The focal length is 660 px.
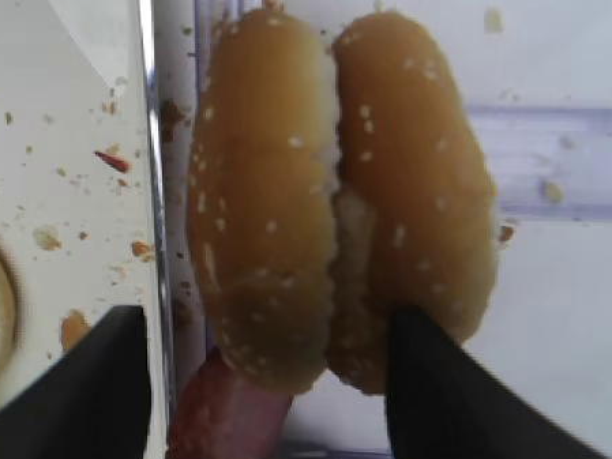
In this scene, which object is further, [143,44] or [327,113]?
[143,44]

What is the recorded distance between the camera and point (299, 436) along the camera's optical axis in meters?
0.245

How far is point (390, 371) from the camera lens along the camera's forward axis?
0.119 meters

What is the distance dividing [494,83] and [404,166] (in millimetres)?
86

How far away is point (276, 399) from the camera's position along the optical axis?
21.9 cm

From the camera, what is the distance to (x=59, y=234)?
21.1 cm

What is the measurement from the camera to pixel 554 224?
0.210 m

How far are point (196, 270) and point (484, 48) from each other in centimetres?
10.7

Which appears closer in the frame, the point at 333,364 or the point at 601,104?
the point at 333,364

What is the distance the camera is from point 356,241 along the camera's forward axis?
0.130 meters

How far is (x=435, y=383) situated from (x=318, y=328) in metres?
0.036

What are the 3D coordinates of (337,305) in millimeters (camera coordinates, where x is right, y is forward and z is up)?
(6, 139, -16)

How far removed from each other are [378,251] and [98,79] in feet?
0.359

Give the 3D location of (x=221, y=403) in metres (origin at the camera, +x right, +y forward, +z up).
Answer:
(-0.024, 0.194, -0.049)

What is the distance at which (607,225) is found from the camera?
21.0 centimetres

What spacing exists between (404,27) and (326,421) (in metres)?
0.155

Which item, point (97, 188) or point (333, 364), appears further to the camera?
point (97, 188)

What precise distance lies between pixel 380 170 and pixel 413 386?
3.9 cm

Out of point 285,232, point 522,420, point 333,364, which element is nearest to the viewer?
point 522,420

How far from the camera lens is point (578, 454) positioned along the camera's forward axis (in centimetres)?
7.8

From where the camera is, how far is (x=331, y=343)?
147 mm

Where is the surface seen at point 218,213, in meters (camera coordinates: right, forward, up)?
(-0.016, 0.123, 0.003)

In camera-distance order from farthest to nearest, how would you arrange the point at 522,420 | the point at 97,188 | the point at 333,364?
the point at 97,188 > the point at 333,364 > the point at 522,420
